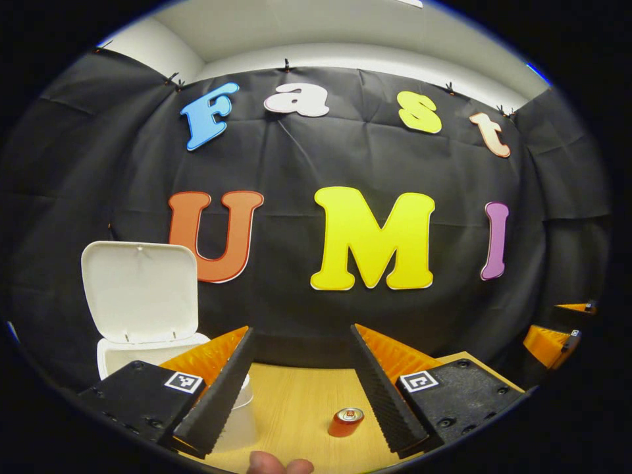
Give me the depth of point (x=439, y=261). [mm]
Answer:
513
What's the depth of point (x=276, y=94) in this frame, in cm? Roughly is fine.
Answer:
59
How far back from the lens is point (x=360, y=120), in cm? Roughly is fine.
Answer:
57
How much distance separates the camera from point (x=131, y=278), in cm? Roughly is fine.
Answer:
20
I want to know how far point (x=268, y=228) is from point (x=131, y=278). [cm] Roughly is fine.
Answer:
36
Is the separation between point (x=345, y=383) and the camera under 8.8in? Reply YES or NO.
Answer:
NO
